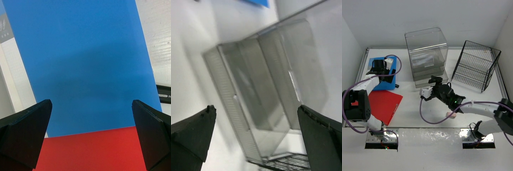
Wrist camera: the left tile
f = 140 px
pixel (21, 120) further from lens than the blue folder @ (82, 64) No.
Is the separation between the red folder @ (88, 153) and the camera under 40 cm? Yes.
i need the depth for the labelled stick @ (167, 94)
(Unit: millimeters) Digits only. 184
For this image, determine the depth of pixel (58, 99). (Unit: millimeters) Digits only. 243
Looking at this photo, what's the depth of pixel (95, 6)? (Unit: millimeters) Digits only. 191
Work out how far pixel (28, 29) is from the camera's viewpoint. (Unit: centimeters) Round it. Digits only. 24
